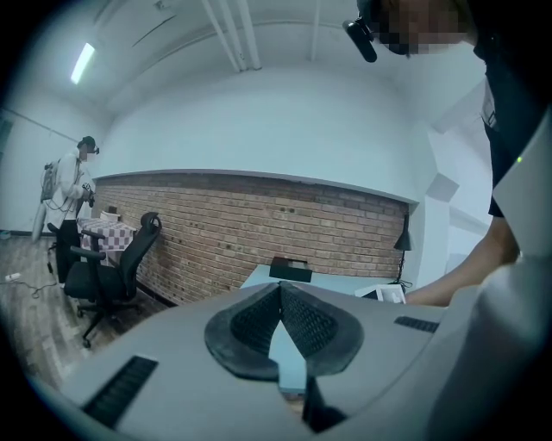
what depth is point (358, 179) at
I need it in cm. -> That's 82.0 centimeters.
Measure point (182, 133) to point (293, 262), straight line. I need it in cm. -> approx 157.5 centimeters
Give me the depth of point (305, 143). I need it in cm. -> I'd say 87.6 centimeters.
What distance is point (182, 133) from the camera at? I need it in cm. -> Its depth is about 100.7 centimeters.
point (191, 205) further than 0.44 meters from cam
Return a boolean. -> True
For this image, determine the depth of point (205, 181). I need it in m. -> The camera is 1.074 meters from point (205, 181).
